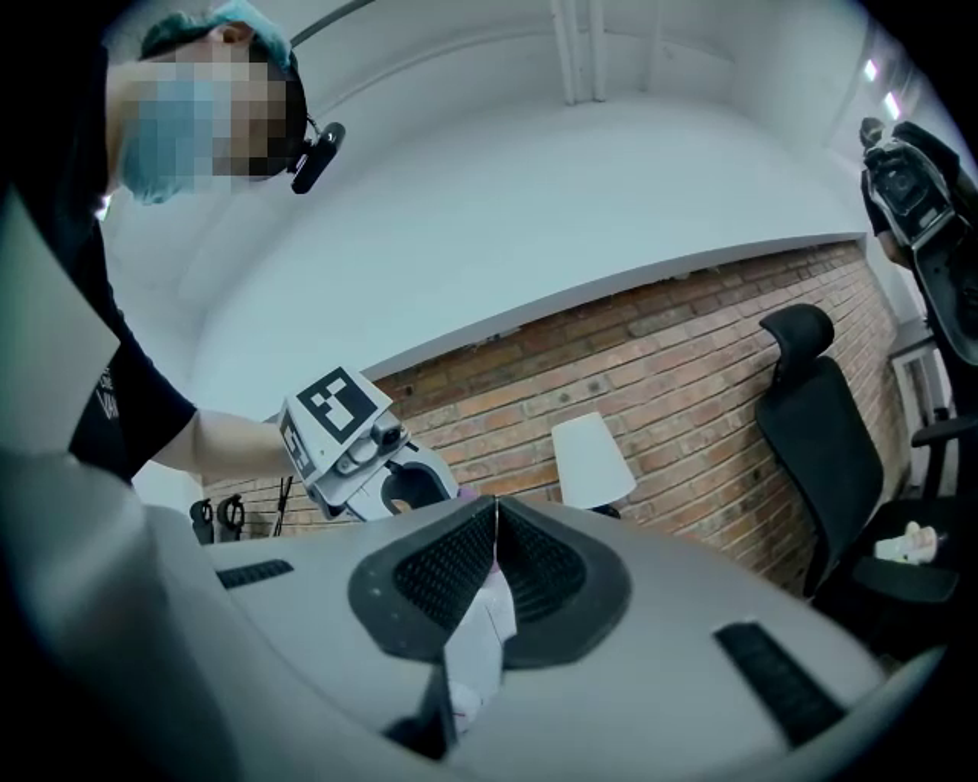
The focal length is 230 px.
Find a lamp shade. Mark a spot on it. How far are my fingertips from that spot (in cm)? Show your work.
Where the fingertips would meet: at (480, 493), depth ~ 10.7 cm
Lamp shade: at (589, 460), depth ~ 41.8 cm
Ahead = object depth - fingertip depth = 41.8 - 10.7 = 31.1 cm
Right of the fingertips ~ 18.9 cm
Down from the fingertips ~ 9.3 cm
Total distance = sqrt(ahead**2 + right**2 + down**2) = sqrt(31.1**2 + 18.9**2 + 9.3**2) = 37.6 cm
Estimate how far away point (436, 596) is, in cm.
6.4
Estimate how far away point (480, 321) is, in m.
0.57
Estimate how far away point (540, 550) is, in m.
0.07
